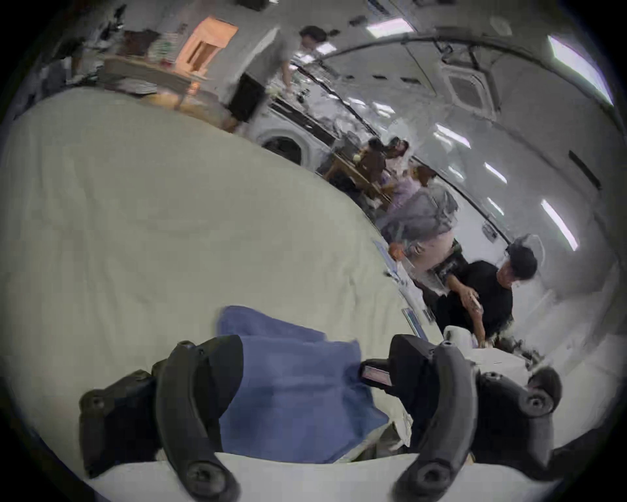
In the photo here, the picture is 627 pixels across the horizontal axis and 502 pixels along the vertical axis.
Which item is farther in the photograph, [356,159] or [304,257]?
[356,159]

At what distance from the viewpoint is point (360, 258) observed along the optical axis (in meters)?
0.603

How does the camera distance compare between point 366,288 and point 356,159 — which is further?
point 356,159

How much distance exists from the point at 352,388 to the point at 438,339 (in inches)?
26.23

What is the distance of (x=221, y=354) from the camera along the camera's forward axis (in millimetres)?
71

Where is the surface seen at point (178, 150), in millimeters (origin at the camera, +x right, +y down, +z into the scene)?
(-353, -263, 351)

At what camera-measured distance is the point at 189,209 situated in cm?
26.4

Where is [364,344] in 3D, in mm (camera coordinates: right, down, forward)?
(98, 181, 328)

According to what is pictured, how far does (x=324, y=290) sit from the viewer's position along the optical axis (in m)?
0.361

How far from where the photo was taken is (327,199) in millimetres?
846

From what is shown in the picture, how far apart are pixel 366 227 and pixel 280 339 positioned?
2.837 feet

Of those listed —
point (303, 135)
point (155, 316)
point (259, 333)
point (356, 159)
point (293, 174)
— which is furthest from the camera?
point (356, 159)

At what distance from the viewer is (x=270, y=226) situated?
15.44 inches

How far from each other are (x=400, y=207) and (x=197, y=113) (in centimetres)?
183.8

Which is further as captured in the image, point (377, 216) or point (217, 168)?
point (377, 216)

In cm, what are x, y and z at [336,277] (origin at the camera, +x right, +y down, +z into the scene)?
(5.1, 5.9, 42.4)

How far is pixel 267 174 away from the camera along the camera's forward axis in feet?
1.971

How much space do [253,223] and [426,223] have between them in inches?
51.18

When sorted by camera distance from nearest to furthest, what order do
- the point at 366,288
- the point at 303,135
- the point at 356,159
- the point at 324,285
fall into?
the point at 324,285
the point at 366,288
the point at 303,135
the point at 356,159

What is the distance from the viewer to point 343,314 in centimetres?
34.9

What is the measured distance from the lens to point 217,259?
0.245 metres

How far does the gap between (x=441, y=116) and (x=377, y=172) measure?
6626 mm

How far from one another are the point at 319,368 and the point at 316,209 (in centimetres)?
53.9
